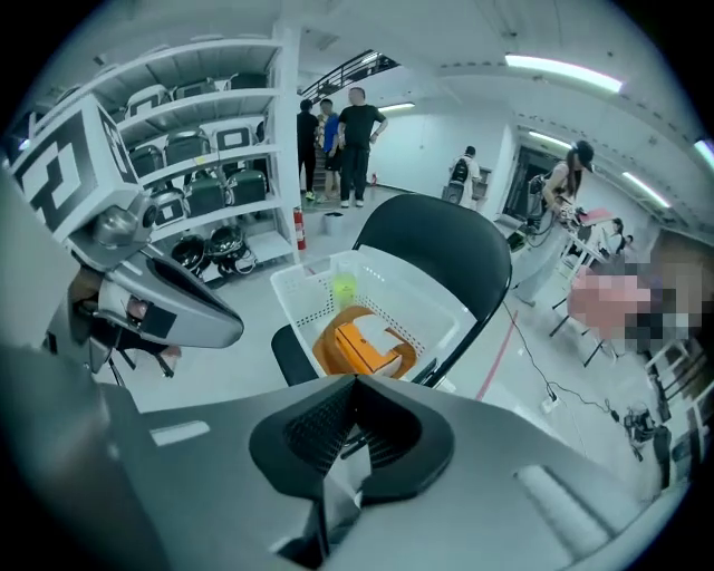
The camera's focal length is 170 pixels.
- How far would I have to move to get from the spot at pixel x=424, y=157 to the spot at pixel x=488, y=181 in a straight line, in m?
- That's roughly 1.71 metres.
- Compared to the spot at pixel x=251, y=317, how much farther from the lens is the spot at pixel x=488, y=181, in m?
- 1.51 metres behind.
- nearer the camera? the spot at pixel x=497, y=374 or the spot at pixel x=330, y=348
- That would be the spot at pixel x=330, y=348.
